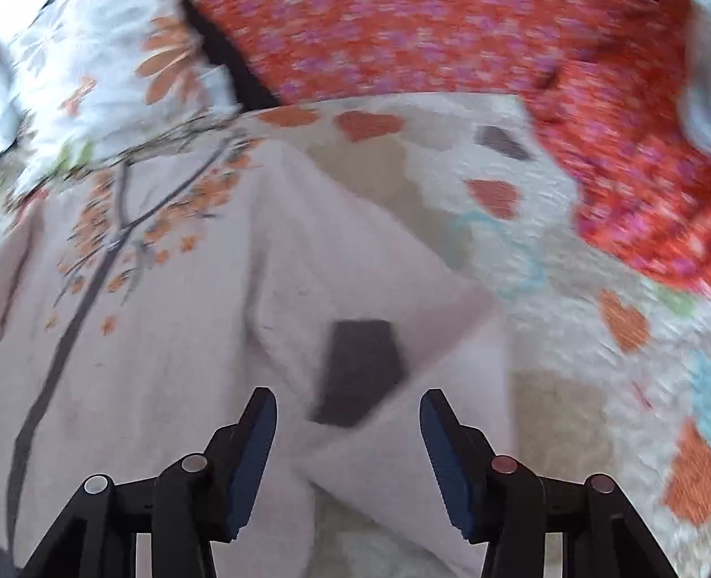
**What's the spatial distance between point [539, 383] and point [419, 568] (centimeters)? Roughly is fine. Reply in plain English.**
The distance of point [539, 383] from point [419, 568] is about 14 centimeters.

**Estimate depth: point [419, 568]. I need it in centimeters. Roughly is fine. Reply in plain English.**
By my estimate, point [419, 568] is 13 centimeters from the camera.

**Is point [335, 133] at a shallower depth than point [241, 289]?**
no

**Estimate, in the real 3D scene, the distance from point [335, 133] to point [241, 289]. I need it in centimeters. Roughly is fine. Reply in plain English.**
Measured in 3D, the distance from point [335, 133] to point [241, 289] is 25 centimeters.

**Report the point-to-point distance between point [530, 52] and point [153, 212]. I need it in centimeters. Roughly is fine. Reply in plain English.**
The distance from point [530, 52] to point [153, 212] is 58 centimeters.

**Which one is closer up, point [153, 212] or point [299, 129]? Reply in plain English.**
Looking at point [153, 212] and point [299, 129], the camera sits closer to point [153, 212].

**Please identify which of point [539, 383] and point [530, 52] is nearest the camera. Reply in plain English.**
Between point [539, 383] and point [530, 52], the one that comes first in depth is point [539, 383].

